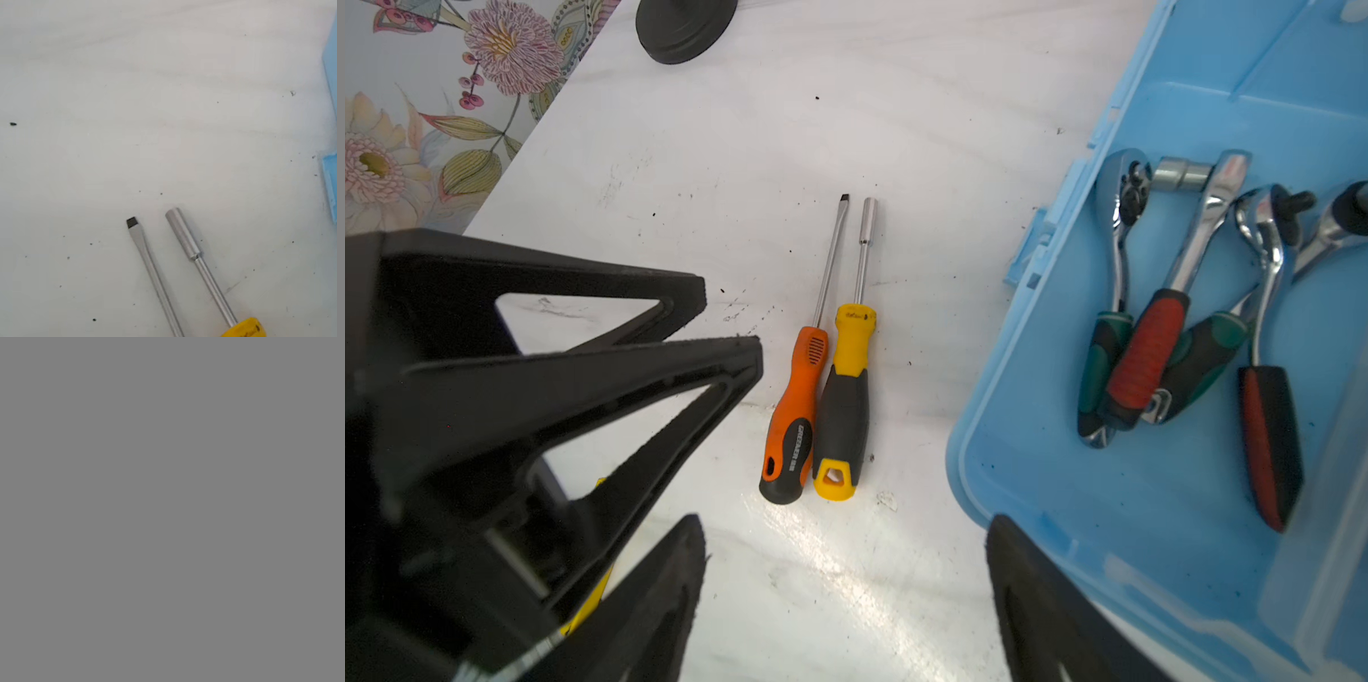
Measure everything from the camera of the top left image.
If I'm looking through this camera, how far away is the spot at pixel [330, 331] (metres)? Format: JSON
Answer:
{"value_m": 0.207}
How far off is the spot at pixel [238, 31] from whoever took this picture (metres)? Format: JSON
Answer:
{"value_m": 0.315}
How far away does the spot at pixel [154, 211] sit from the point where this was shot (metres)? Format: JSON
Answer:
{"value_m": 0.251}
What's the distance from my viewpoint to the spot at pixel [80, 292] (metres)? Format: JSON
Answer:
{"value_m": 0.233}
how far away is the spot at pixel [312, 88] from the camera in this shot
[metres] Format: JSON
Answer:
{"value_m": 0.288}
Straight-line distance, the spot at pixel [154, 211] to the spot at pixel [153, 129] (metres)? Format: JSON
Answer:
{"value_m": 0.056}
